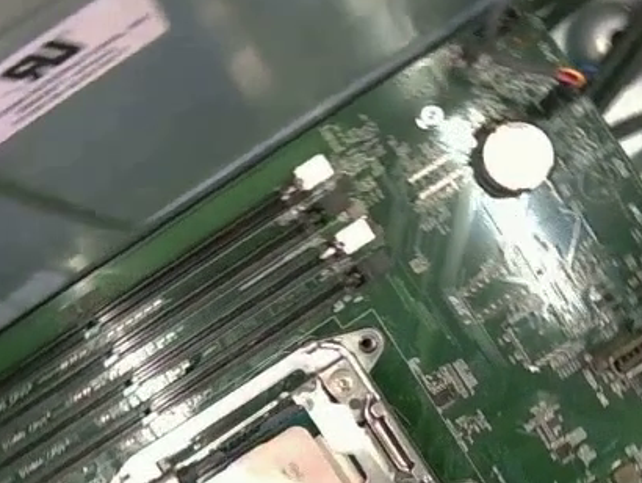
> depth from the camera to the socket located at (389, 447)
18.0 cm
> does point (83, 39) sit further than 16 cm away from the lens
no
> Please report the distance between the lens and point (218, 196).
18.8 cm
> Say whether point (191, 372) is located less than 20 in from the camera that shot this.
yes
